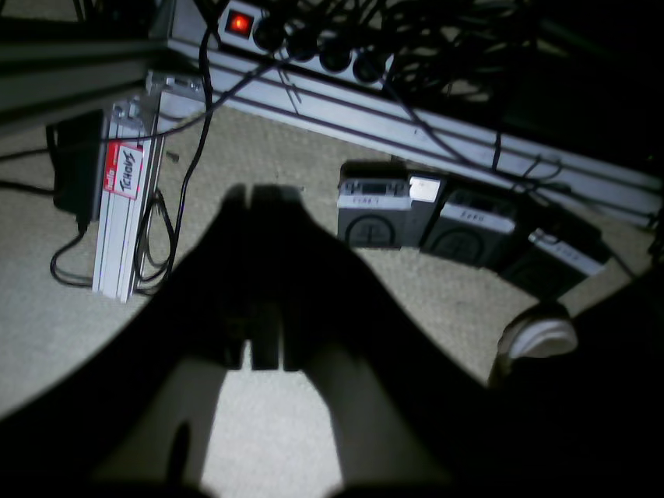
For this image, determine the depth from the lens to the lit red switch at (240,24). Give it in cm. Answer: roughly 42.5 centimetres
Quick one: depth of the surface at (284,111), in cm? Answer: roughly 47.1 centimetres
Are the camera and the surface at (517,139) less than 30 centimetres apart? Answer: nope
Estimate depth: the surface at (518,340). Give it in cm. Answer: roughly 67.3 centimetres
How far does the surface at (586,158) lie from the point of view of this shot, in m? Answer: roughly 0.486 metres
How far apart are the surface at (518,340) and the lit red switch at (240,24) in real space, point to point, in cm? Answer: roughly 57.1 centimetres
